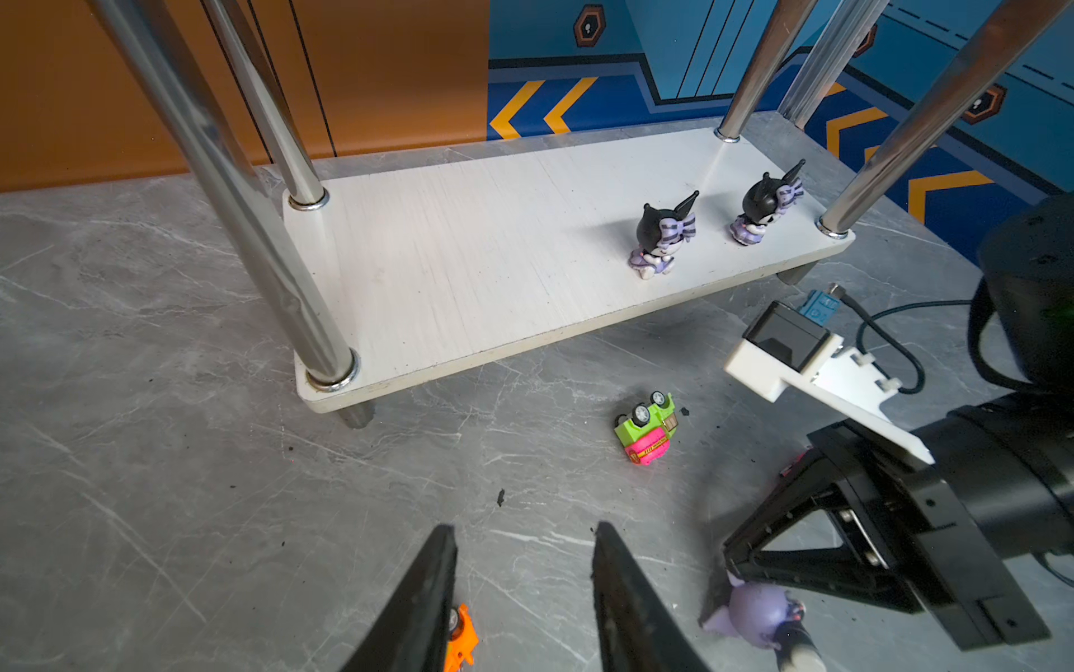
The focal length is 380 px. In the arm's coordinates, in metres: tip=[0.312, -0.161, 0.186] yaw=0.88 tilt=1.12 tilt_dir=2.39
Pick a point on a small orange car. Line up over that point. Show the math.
Small orange car: at (462, 638)
Going straight down, the gripper lands at: (486, 599)
Gap right in the image: about -0.012 m
Gap up in the image: about -0.017 m
Image right, in the arm's axes = (cos(yaw), sin(yaw)) = (cos(0.88), sin(0.88)) = (0.637, 0.771)
Image up, in the arm's axes = (-sin(yaw), cos(yaw)) = (-0.771, 0.637)
Move = gap right * image right + gap up * image up = -0.012 * (0.637, 0.771) + (-0.017) * (-0.771, 0.637) = (0.005, -0.020) m
Target = tip + move = (0.312, -0.161) + (0.005, -0.020) = (0.317, -0.181) m
Distance to move = sqrt(0.005^2 + (-0.020)^2) = 0.021 m
Already lined up (within 0.02 m)? 0.021 >= 0.02, so no
